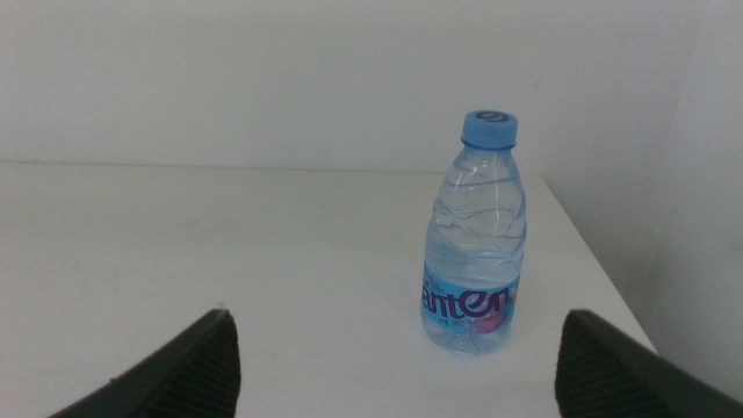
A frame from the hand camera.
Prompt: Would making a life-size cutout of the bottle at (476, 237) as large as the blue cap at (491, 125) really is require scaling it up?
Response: no

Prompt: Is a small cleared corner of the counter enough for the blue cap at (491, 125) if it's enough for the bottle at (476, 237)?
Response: yes

